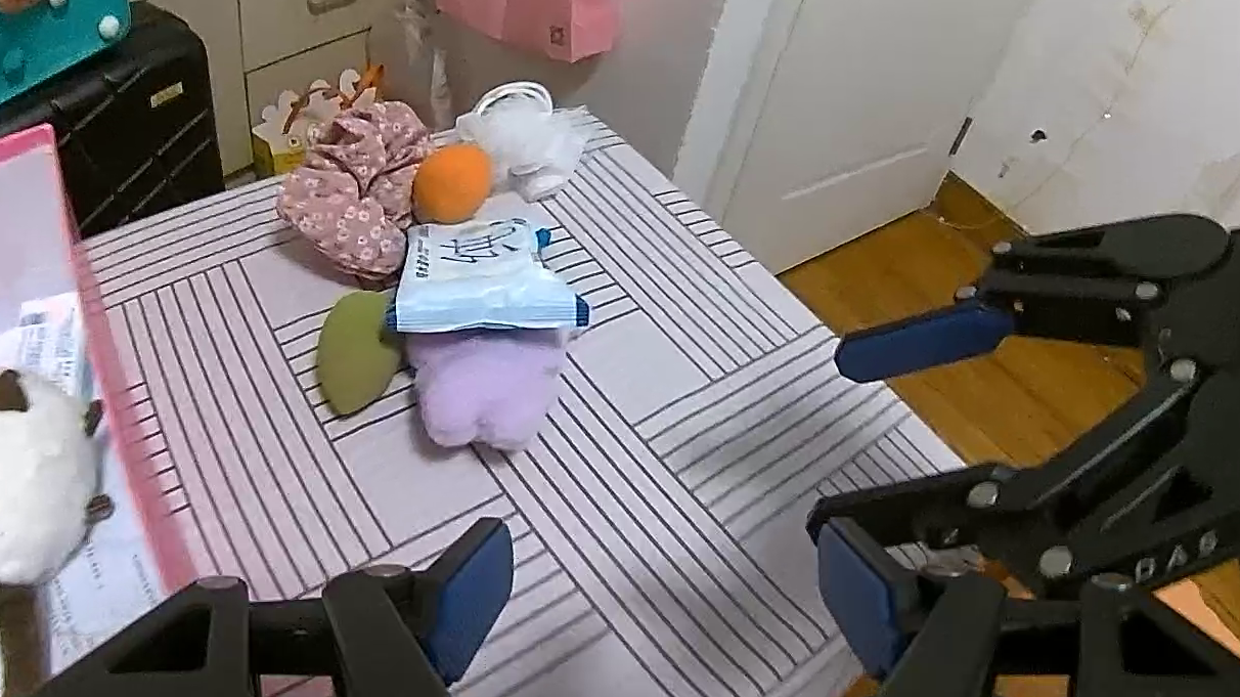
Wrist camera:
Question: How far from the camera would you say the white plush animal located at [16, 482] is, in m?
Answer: Estimated at 0.198 m.

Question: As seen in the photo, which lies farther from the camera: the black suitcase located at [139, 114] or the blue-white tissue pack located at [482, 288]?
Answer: The black suitcase lies farther out.

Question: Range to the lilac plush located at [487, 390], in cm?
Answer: The lilac plush located at [487, 390] sits about 30.4 cm away.

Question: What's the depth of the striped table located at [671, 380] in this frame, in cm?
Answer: Roughly 38.9 cm.

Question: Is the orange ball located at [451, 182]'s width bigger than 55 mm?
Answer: no

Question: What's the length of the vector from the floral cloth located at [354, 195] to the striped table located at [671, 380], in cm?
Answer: Roughly 18.9 cm in a straight line.

